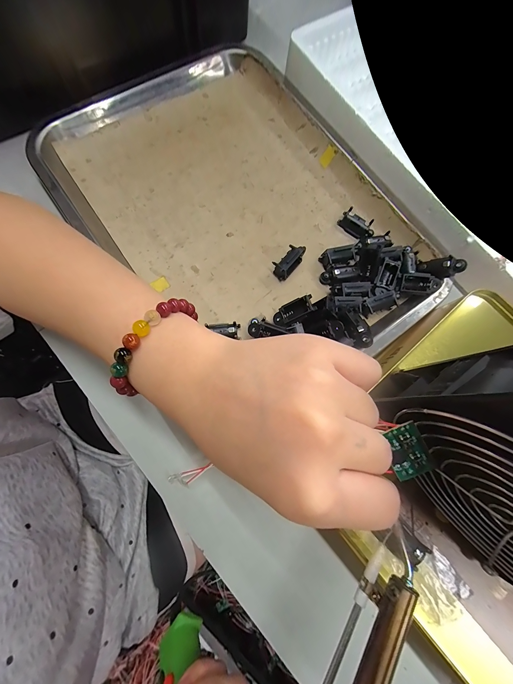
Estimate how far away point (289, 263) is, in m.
0.23
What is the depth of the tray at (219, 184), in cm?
24.9
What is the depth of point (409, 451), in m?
0.13
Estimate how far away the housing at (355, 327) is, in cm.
21.9
